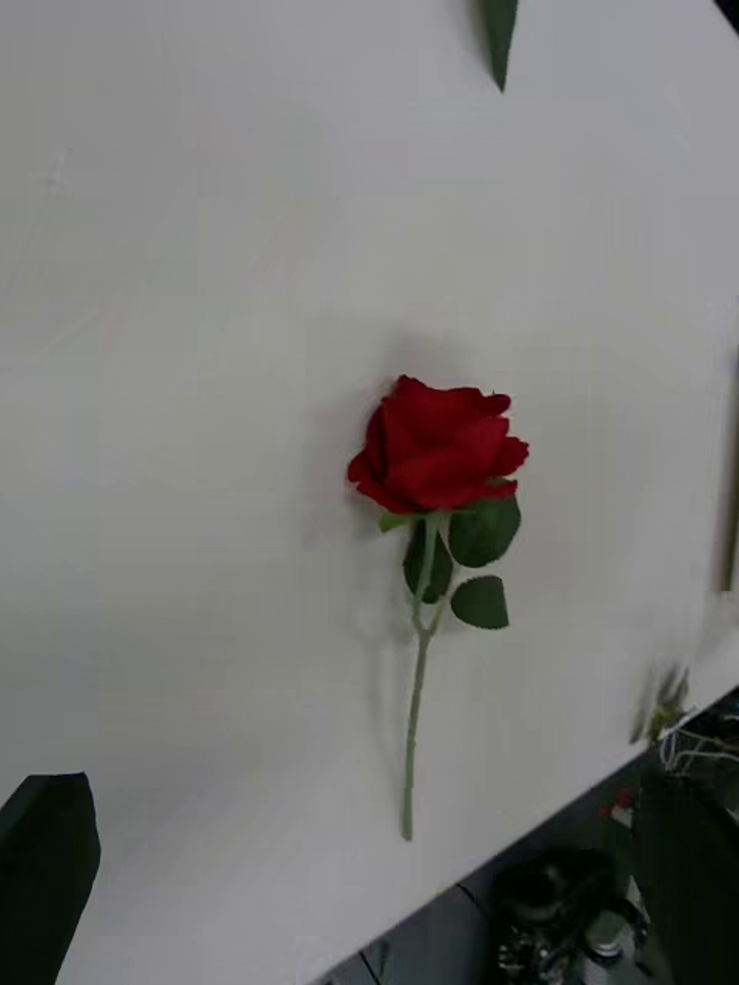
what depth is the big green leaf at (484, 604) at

35.9 centimeters.

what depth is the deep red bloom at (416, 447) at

29.3 centimeters.

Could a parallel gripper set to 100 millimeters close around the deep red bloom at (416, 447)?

Yep.

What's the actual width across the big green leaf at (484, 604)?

3.4 centimeters.

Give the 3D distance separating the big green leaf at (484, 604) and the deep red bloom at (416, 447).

11.9 centimeters.

